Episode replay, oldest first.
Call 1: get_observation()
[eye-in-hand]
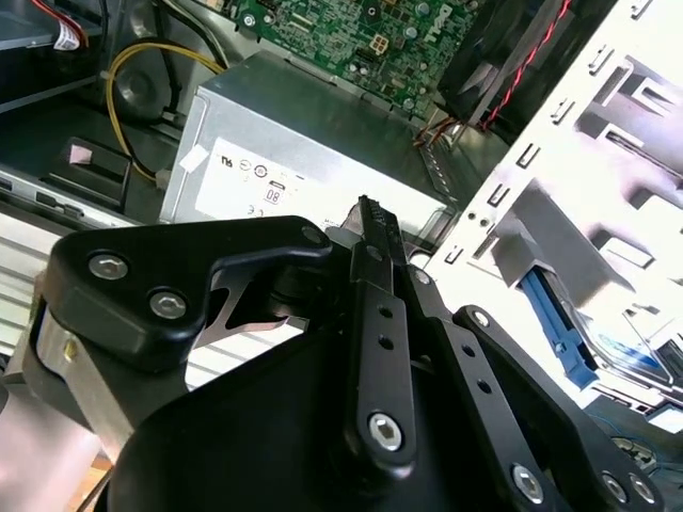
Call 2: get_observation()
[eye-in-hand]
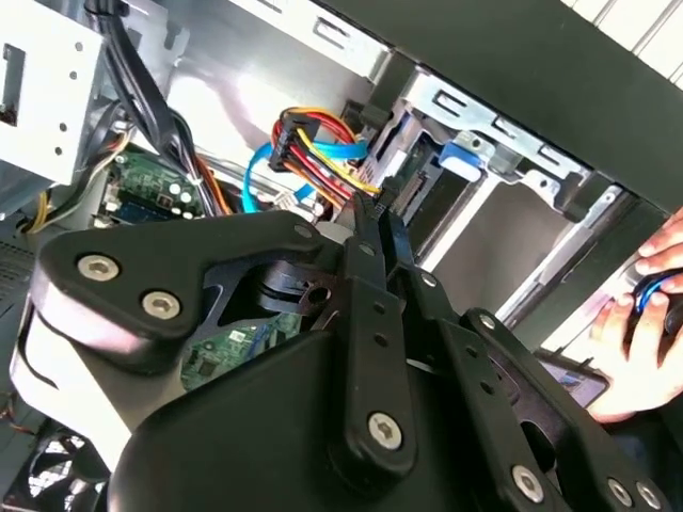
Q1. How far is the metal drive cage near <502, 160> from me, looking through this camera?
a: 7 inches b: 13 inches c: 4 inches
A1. a

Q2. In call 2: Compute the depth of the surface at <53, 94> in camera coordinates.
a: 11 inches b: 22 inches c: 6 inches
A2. c

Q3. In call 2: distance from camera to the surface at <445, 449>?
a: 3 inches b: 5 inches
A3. a

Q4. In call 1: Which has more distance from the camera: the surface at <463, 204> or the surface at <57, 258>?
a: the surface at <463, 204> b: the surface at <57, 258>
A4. a

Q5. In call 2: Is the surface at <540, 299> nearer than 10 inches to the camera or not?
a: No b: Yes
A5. b

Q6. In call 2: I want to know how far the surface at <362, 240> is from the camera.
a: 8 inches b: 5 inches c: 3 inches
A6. b

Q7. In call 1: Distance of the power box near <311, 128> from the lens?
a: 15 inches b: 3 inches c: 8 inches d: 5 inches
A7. c

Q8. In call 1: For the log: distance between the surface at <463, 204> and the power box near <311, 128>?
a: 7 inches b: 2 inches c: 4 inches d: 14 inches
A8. c

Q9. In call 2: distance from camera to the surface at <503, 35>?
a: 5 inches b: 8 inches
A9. a

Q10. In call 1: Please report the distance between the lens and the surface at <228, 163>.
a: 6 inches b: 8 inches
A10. b

